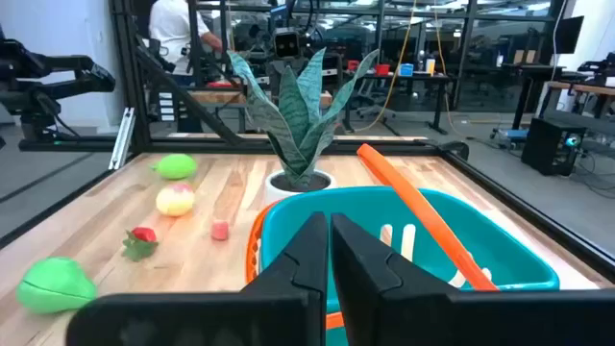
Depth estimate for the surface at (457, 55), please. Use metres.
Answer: Approximately 3.85 metres.
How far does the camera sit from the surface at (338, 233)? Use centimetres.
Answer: Approximately 9 centimetres.
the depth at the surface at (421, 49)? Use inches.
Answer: Approximately 148 inches.
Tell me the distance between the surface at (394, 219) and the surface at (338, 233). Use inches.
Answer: Approximately 10 inches.
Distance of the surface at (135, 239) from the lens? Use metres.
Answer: Approximately 0.35 metres.
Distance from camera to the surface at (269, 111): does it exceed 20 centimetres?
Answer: Yes.
